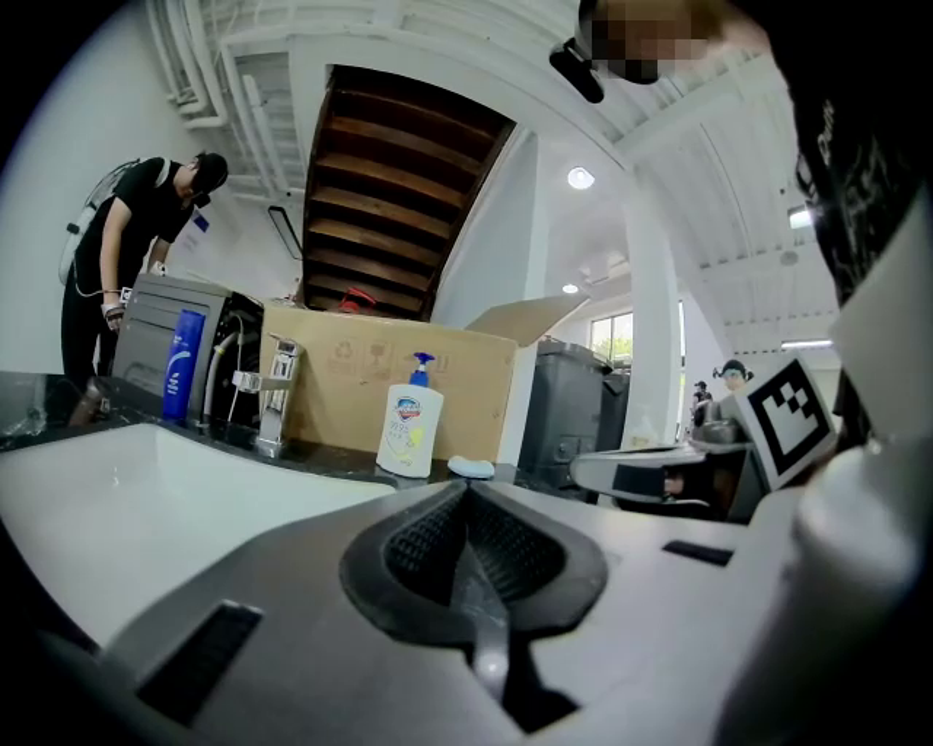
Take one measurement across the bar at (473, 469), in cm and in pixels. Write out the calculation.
Physical size ≈ 8.9 cm
Endpoints: (447, 464), (495, 473)
Apparent size = √((495 − 447)² + (473 − 464)²) = 49 px
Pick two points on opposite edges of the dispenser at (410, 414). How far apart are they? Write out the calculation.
Physical size ≈ 8.6 cm
Endpoints: (386, 410), (438, 419)
Apparent size = √((438 − 386)² + (419 − 410)²) = 53 px
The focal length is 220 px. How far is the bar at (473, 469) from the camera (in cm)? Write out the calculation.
Depth = focal length × physical size / apparent size = 220 × 8.9 / 49 = 40.0 cm
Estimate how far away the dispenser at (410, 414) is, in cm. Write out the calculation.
Depth = focal length × physical size / apparent size = 220 × 8.6 / 53 = 35.7 cm
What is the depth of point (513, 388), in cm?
78.1
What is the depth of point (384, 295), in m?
2.218
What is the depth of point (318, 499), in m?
0.214
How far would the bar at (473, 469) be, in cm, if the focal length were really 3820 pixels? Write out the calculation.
Depth = focal length × physical size / apparent size = 3820 × 8.9 / 49 = 693.8 cm
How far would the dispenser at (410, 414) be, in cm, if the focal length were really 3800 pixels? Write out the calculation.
Depth = focal length × physical size / apparent size = 3800 × 8.6 / 53 = 616.6 cm
